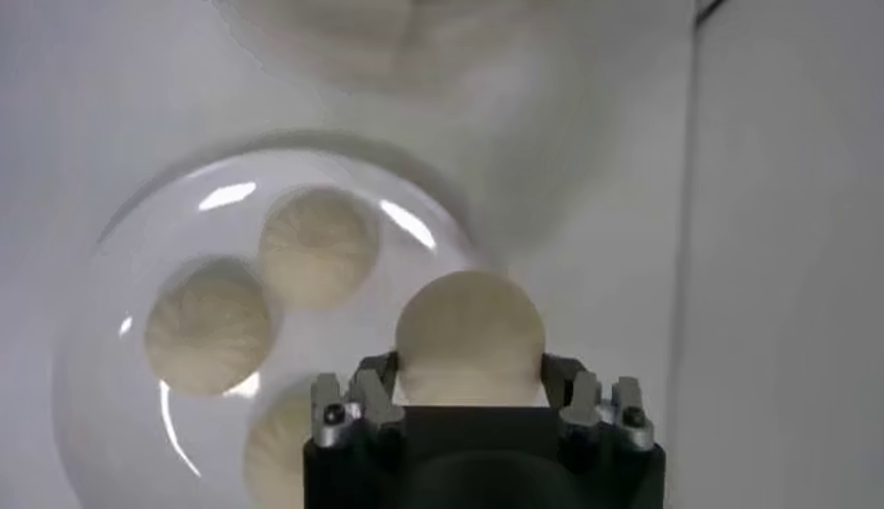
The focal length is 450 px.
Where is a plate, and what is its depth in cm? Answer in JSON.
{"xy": [148, 440], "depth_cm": 34.9}
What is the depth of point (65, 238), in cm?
35.0
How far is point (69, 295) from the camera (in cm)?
34.8
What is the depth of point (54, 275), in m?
0.35
